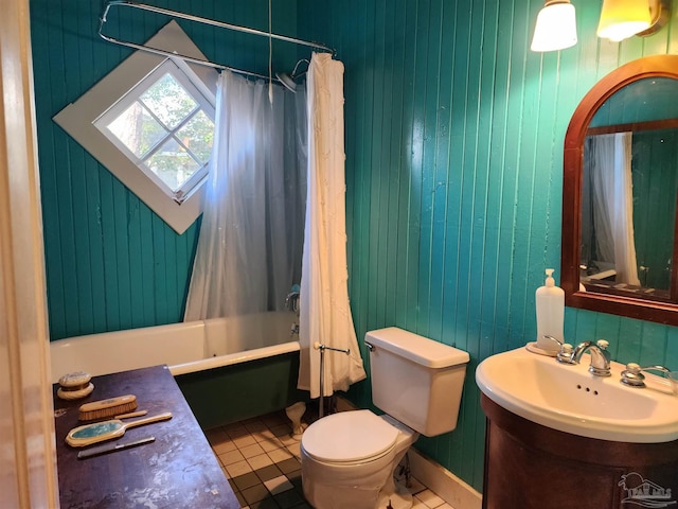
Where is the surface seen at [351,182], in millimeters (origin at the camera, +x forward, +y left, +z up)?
(2844, -75, 441)

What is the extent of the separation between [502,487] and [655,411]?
0.50m

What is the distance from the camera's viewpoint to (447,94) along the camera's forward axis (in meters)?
2.15

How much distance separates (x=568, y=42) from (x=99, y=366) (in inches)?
113

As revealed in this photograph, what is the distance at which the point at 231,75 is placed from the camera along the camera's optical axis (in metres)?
3.02

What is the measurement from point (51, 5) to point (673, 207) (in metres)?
3.19

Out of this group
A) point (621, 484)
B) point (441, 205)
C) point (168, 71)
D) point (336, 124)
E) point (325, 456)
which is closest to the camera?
point (621, 484)

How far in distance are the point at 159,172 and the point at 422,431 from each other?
7.66 feet

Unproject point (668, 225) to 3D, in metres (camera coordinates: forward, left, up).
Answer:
(1.45, -1.04, 0.09)

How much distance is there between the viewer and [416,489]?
236 cm

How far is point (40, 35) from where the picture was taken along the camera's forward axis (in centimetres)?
261

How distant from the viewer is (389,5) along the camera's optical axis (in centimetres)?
247

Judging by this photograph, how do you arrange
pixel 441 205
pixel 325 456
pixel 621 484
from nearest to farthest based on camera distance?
pixel 621 484 < pixel 325 456 < pixel 441 205

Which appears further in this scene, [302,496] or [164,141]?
[164,141]

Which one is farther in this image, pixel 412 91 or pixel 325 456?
pixel 412 91

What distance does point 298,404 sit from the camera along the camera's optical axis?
9.16 feet

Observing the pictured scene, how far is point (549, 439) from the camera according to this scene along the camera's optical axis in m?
1.27

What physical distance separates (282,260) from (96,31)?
179cm

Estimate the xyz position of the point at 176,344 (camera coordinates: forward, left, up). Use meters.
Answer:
(3.00, 1.06, -0.58)

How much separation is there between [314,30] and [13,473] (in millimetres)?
3243

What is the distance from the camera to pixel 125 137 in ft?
9.94

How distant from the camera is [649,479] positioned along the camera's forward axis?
4.00 ft

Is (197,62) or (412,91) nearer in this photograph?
(412,91)
